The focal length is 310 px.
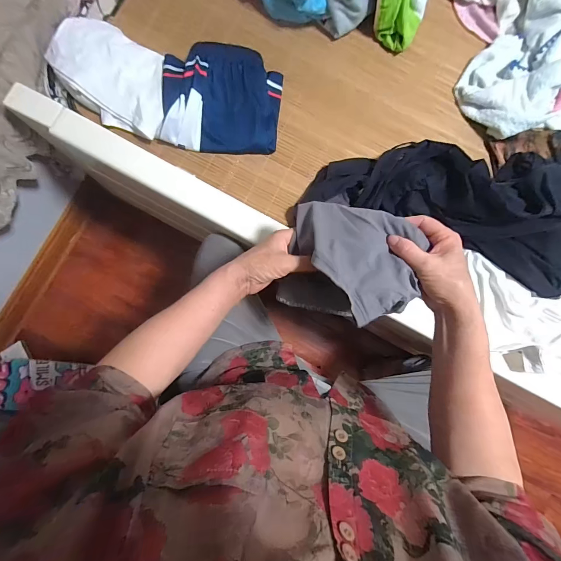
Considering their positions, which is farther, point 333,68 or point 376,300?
point 333,68

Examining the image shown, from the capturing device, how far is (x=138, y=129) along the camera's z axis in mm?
603

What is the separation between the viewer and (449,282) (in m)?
0.352

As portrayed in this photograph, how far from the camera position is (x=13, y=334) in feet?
3.072

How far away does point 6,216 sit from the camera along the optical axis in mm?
680

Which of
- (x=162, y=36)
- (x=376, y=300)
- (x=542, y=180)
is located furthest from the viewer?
(x=162, y=36)

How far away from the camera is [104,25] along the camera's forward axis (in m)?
0.600

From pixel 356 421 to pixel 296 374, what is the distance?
0.157 meters

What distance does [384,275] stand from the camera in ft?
1.199

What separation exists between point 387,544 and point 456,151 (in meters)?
0.620

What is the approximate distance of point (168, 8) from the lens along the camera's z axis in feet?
2.172

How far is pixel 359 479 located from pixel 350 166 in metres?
0.536

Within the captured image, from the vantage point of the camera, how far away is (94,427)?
0.866 feet

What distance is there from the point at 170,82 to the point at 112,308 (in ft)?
2.397

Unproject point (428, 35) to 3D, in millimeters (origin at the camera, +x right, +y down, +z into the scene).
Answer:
(327, -542, 697)

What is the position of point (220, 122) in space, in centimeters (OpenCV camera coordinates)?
(-11.8, -31.2, 61.9)

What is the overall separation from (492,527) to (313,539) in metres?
0.143

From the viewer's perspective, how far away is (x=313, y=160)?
663 mm

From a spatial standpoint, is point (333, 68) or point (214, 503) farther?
point (333, 68)

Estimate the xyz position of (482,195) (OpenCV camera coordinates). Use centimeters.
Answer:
(33.4, -14.0, 51.9)

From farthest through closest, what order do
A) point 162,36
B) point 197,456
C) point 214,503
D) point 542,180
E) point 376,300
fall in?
point 162,36 → point 542,180 → point 376,300 → point 197,456 → point 214,503

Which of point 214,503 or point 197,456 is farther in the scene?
point 197,456

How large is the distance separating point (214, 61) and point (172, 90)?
0.322 ft
